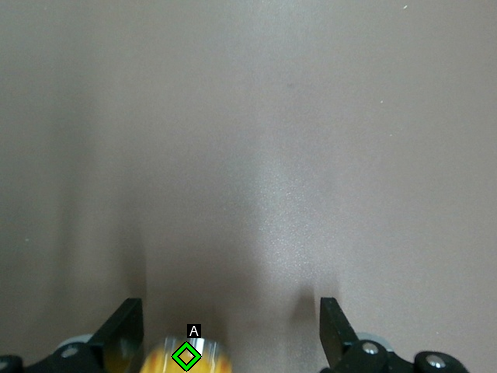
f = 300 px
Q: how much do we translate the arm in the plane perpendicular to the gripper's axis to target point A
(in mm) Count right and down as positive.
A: [-18, 10]
